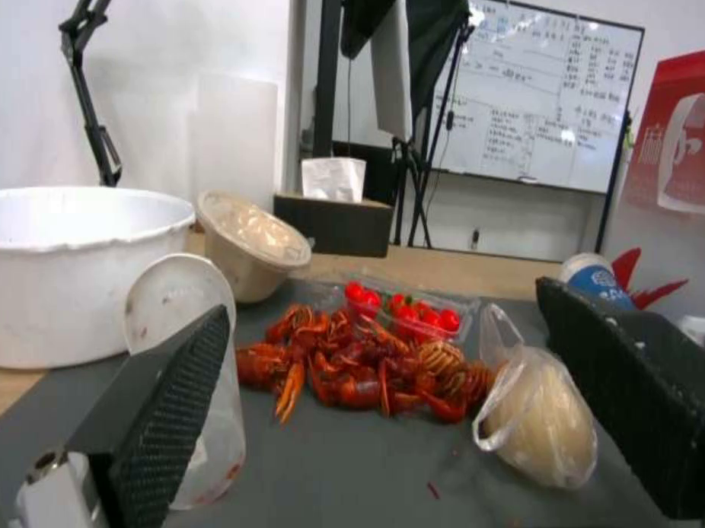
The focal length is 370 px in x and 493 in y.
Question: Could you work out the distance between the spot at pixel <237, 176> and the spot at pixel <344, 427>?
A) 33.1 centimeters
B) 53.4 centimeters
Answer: B)

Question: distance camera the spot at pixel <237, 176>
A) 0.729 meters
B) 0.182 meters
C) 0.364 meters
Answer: A)

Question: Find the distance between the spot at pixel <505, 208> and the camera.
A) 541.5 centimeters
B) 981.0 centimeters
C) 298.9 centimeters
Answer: C)

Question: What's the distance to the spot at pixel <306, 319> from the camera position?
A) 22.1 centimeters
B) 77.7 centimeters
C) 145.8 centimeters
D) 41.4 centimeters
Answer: D)

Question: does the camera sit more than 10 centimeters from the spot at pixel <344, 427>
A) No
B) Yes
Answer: B)

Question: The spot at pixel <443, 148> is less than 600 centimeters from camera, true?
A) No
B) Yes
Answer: B)

